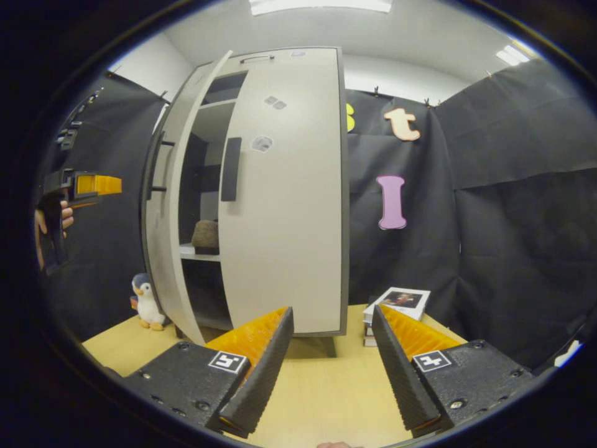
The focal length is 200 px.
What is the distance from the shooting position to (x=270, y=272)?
39.2 cm

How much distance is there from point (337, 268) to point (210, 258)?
0.927 ft

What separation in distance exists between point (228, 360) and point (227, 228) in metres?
0.345

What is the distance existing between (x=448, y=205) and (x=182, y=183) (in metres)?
1.204

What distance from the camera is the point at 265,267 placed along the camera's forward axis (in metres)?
0.392

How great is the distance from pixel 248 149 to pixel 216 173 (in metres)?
0.377

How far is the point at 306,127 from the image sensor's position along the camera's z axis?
14.82 inches

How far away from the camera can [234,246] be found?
1.283 ft

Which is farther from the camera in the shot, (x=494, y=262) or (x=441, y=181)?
(x=441, y=181)

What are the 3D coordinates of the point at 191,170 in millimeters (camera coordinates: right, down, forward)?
(-392, -214, 617)

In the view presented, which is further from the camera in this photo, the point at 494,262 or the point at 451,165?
the point at 451,165

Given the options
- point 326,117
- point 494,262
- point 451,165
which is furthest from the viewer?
point 451,165

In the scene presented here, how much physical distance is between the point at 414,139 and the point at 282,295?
1075 millimetres

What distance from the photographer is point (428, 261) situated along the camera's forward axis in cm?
85.9

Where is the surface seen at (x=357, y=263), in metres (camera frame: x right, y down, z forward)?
(0.277, 0.213, 0.893)

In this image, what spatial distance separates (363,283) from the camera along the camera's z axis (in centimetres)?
89.9

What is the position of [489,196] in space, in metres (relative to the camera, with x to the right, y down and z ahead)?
(0.892, -0.160, 0.610)

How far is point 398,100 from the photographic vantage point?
2.986 ft

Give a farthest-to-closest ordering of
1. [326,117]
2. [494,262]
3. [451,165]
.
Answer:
[451,165], [494,262], [326,117]

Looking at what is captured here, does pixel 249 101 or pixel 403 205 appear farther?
pixel 403 205

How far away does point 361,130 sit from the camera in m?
0.922

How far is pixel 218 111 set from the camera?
46.8 centimetres

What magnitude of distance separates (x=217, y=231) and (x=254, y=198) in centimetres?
12.1
